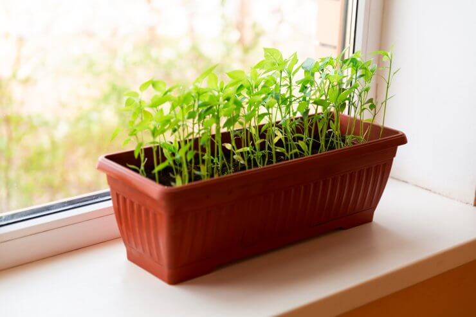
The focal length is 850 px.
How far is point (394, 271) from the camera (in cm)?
109.0
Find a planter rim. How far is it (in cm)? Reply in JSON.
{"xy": [163, 189], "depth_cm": 97.4}
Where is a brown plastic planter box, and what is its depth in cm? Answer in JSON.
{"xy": [247, 205], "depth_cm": 105.0}
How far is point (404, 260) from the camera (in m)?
1.118
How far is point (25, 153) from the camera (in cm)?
111.9
